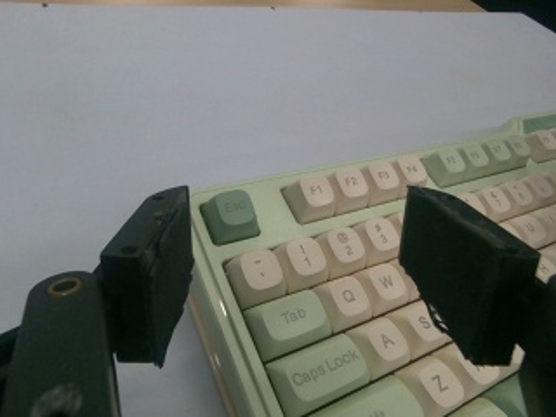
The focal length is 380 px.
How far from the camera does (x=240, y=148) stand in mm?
225

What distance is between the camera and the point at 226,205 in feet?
0.47

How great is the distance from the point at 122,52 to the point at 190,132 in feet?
0.31

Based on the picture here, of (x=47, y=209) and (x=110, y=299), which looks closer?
(x=110, y=299)

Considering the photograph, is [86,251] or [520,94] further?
[520,94]

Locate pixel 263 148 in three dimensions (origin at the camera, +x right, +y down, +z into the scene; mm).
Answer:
(-9, -36, 229)

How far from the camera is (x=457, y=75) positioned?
14.20 inches

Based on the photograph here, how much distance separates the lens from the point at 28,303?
0.207ft

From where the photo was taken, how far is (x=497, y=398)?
13.3 cm

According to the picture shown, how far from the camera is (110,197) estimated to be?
18.0 centimetres

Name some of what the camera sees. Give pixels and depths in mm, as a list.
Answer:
- keyboard [343,296]: 138 mm

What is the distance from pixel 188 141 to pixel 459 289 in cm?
17.2

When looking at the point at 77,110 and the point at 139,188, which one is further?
the point at 77,110

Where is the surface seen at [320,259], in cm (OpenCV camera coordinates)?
(1.6, 1.9, 14.3)

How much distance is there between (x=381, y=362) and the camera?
12.7 cm

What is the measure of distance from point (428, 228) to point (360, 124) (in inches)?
7.38

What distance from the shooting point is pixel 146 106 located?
229 mm

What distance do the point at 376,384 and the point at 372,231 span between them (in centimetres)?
5.8
